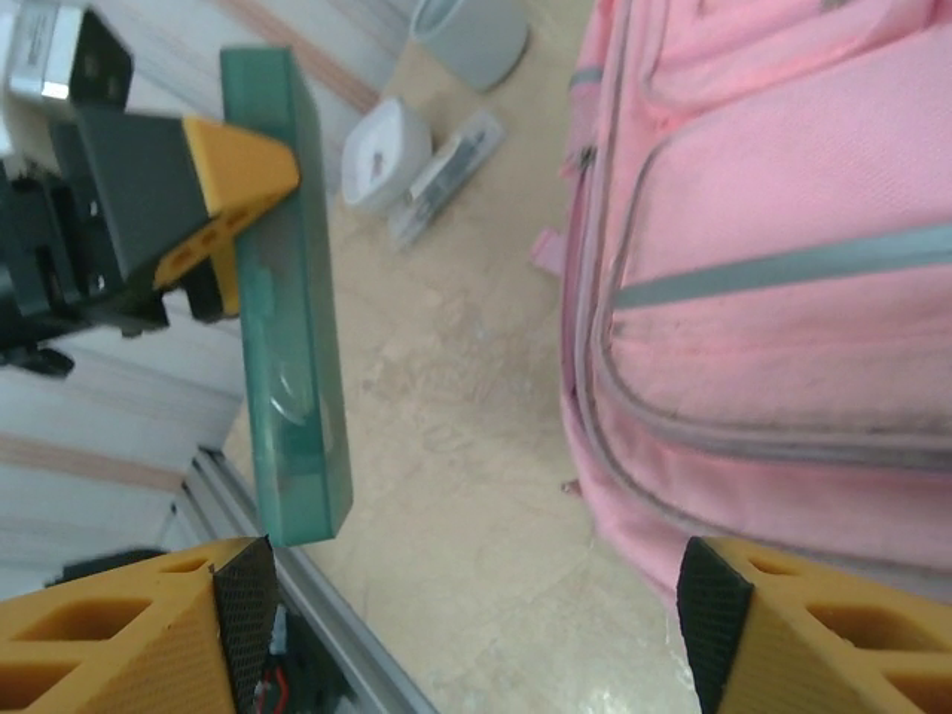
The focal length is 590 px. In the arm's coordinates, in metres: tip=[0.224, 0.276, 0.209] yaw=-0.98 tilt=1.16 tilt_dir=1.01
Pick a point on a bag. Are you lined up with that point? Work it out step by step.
Bag: pixel (759, 274)
Going straight down, the gripper lands at: (834, 637)
Offset right in the picture ≈ 0.028 m, ignoring height (the point only appears left of the landing spot because of the viewpoint)
Offset up in the picture ≈ 0.108 m
Picture right, in the arm's axes = (cos(yaw), sin(yaw)) = (cos(-0.98), sin(-0.98)) = (0.557, -0.830)
Picture up, in the arm's axes = (-sin(yaw), cos(yaw)) = (0.830, 0.557)
Move = offset right × picture right + offset up × picture up = 0.028 × (0.557, -0.830) + 0.108 × (0.830, 0.557) = (0.105, 0.037) m
Goal = tip + move = (0.224, 0.276) + (0.105, 0.037) = (0.329, 0.313) m
Length of the move = √(0.105² + 0.037²) = 0.111 m
Lined up (within 0.02 m)? 0.111 ≥ 0.02, so no
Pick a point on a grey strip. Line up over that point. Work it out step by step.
Grey strip: pixel (924, 246)
Going straight down, the gripper lands at: (834, 637)
Offset right in the picture ≈ 0.072 m
Offset up in the picture ≈ 0.097 m
Picture right, in the arm's axes = (cos(yaw), sin(yaw)) = (cos(-0.98), sin(-0.98)) = (0.557, -0.830)
Picture up, in the arm's axes = (-sin(yaw), cos(yaw)) = (0.830, 0.557)
Move = offset right × picture right + offset up × picture up = 0.072 × (0.557, -0.830) + 0.097 × (0.830, 0.557) = (0.121, -0.006) m
Goal = tip + move = (0.224, 0.276) + (0.121, -0.006) = (0.345, 0.270) m
Length of the move = √(0.121² + (-0.006)²) = 0.121 m
Already lined up (within 0.02 m)? 0.121 ≥ 0.02, so no
